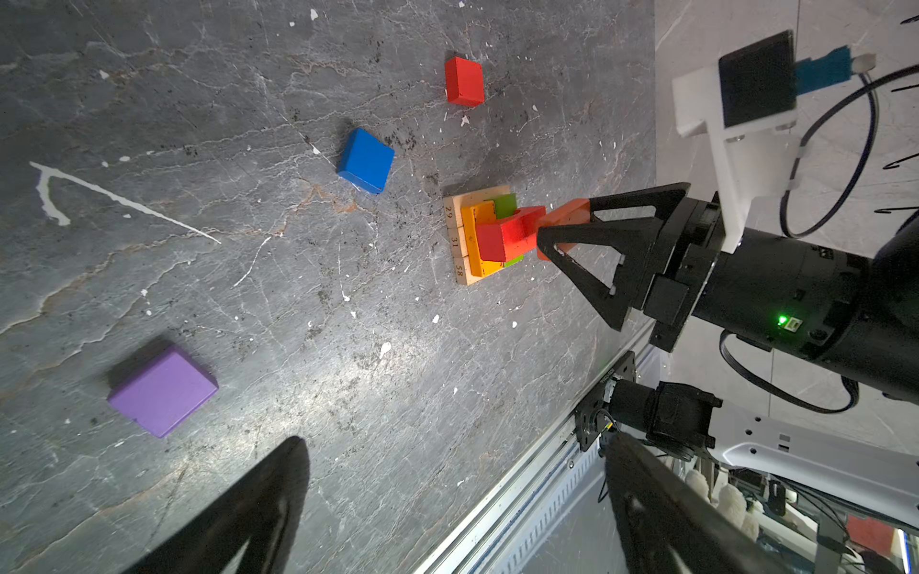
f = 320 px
Input: If a strip of tape covers one side edge of the picture far enough to hide the red cube at (464,72) but not the purple cube at (170,387), which edge is it on: left or right?
Output: right
Input: If this photo were printed on thin paper, held up to a light and viewed from the back, on which side would the purple cube at (170,387) be: right or left?
Output: right
Input: A stop to keep the blue wooden cube at (365,164) from being dragged toward the gripper should go on which side of the blue wooden cube at (365,164), left or right, in the camera's view?
Output: right
Input: In standard image coordinates, where y grows downward, which of the red cube at (464,72) or the blue wooden cube at (365,164) has the smaller y value?
Output: the red cube
Input: From the camera's point of view, which way should the gripper move to reach the blue wooden cube at (365,164), right or left?
Output: left
